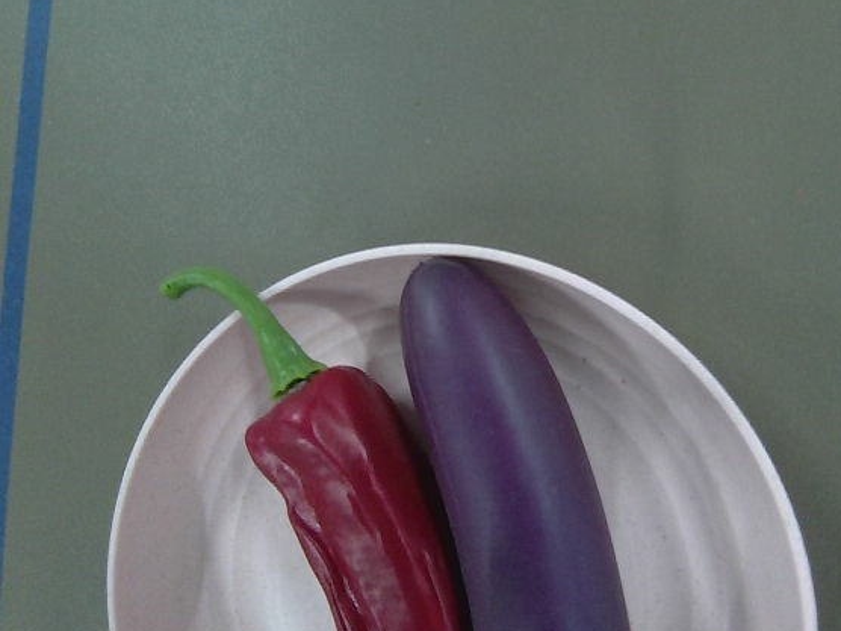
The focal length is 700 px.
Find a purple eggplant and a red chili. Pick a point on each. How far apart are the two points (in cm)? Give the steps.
Purple eggplant: pixel (508, 459), depth ~ 17.1 cm
Red chili: pixel (330, 447), depth ~ 18.0 cm
Gap across the image ~ 4.6 cm
Depth gap = 18.0 - 17.1 = 0.9 cm
Total distance = sqrt(gap across the image**2 + depth gap**2) = sqrt(4.6**2 + 0.9**2) = 4.7 cm
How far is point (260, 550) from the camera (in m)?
0.23
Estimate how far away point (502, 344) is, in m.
0.18
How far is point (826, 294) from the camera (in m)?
0.19
